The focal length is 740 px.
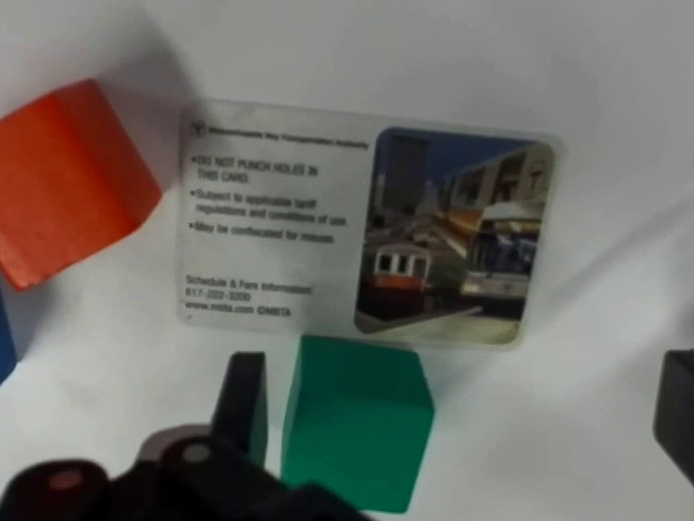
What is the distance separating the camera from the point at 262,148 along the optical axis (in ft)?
0.535

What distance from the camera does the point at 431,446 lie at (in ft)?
0.631

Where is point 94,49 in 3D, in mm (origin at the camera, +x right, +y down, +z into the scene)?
(-53, -44, 154)

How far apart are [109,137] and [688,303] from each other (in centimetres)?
14.0

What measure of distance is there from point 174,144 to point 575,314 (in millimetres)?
103

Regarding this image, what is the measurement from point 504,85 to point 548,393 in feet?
0.258

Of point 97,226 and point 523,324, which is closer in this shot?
point 97,226

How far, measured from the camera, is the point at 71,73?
0.155 metres

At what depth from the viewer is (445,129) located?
0.164 meters

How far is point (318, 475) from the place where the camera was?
0.158 meters

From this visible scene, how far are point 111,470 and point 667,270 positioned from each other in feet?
0.488

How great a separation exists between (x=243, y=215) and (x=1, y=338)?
64mm

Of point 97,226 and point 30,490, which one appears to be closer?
point 30,490

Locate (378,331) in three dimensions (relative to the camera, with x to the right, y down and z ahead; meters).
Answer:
(0.008, 0.018, 0.180)

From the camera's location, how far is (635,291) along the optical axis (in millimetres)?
180

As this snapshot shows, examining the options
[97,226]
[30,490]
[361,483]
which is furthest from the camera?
[361,483]

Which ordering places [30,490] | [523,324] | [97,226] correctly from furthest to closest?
[523,324]
[97,226]
[30,490]

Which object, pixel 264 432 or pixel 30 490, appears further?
pixel 264 432

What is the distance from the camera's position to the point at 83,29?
152mm

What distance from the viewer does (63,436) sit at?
18.6 cm

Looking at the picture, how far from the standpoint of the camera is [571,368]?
7.34 inches

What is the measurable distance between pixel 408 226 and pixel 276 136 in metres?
0.037

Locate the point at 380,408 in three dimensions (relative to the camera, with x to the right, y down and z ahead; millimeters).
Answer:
(7, 31, 155)
